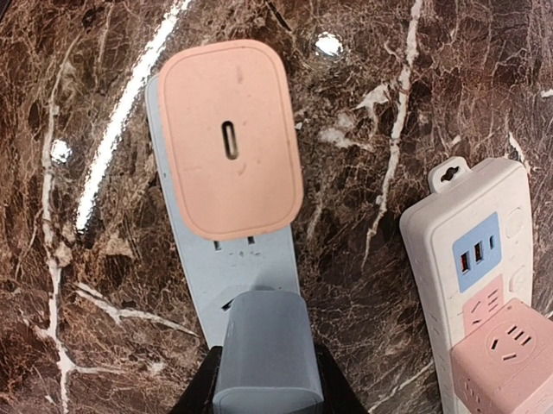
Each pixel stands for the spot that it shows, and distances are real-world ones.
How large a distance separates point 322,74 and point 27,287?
198 millimetres

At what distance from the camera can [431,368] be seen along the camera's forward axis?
182 millimetres

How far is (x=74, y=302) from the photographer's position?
13.6 cm

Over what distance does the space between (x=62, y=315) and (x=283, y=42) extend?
0.187 meters

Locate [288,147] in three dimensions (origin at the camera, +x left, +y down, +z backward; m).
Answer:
(-0.004, -0.013, -0.061)

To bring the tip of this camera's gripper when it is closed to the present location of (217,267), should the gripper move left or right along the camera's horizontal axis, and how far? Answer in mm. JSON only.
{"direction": "left", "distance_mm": 20}

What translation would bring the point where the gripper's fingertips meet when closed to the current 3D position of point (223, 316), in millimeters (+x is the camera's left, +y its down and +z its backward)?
(19, -7, -22)

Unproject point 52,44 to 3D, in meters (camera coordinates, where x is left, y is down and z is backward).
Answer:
(0.106, -0.080, -0.103)

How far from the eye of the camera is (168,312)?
0.143 meters

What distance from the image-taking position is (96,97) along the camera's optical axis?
0.114 metres

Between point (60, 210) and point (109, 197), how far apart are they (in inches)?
1.19

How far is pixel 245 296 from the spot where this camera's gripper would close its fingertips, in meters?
0.024

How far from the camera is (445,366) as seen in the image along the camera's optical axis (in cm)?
15.4

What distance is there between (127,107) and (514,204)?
7.82 inches

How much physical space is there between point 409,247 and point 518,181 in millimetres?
72

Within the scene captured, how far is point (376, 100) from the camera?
0.129 metres

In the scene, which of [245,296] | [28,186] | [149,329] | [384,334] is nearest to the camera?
[245,296]

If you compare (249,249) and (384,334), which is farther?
(384,334)

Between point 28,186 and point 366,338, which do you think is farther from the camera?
point 366,338

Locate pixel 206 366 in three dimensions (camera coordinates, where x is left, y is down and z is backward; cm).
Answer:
(1.8, 4.6, -7.6)

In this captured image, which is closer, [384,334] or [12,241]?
[12,241]

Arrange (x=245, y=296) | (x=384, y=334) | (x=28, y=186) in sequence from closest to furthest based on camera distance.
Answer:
(x=245, y=296) < (x=28, y=186) < (x=384, y=334)

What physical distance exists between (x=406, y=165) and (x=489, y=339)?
11.3 centimetres

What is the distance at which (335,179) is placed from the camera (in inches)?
5.37

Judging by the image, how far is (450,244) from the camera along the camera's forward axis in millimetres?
119

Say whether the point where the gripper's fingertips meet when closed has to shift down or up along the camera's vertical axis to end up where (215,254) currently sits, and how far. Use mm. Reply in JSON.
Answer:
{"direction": "up", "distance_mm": 35}

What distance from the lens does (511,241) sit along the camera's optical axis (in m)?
0.126
